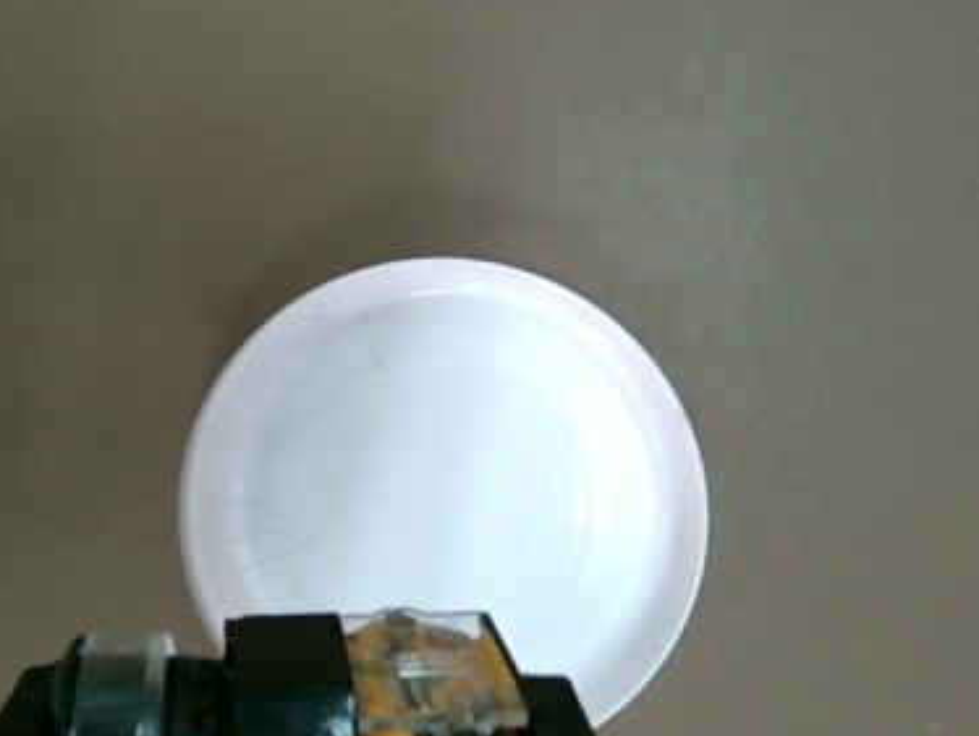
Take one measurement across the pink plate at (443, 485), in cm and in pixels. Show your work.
True size: about 18.4 cm
Edges: (202, 411), (708, 533)
Apparent size = sqrt((708 - 202)^2 + (533 - 411)^2) = 520 px
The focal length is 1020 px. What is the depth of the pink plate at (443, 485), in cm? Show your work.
Distance from the camera = focal length * true size / apparent size = 1020 * 18.4 / 520 = 36.1 cm
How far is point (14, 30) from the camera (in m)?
0.38
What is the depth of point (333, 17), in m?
0.36
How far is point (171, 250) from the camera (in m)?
0.38
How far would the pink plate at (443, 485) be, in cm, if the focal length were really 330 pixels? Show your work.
Distance from the camera = focal length * true size / apparent size = 330 * 18.4 / 520 = 11.7 cm
